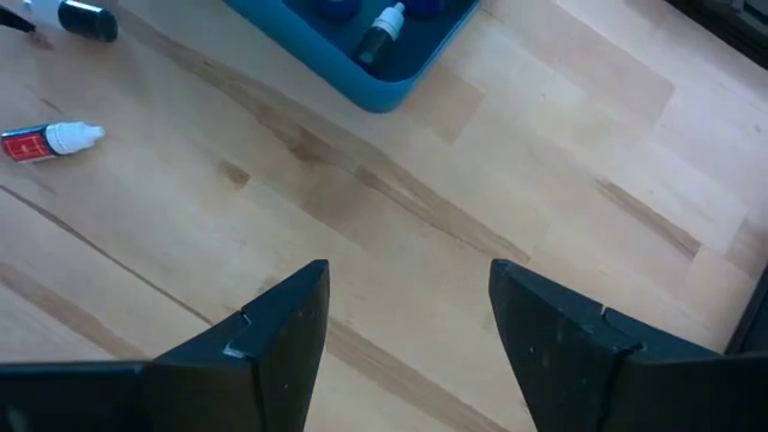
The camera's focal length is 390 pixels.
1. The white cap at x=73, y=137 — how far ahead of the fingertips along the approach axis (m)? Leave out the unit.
0.127
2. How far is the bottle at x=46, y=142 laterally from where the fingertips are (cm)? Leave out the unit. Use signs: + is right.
-20.0
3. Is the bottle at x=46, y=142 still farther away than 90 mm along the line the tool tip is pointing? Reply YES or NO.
YES.
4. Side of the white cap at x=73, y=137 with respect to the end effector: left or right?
left
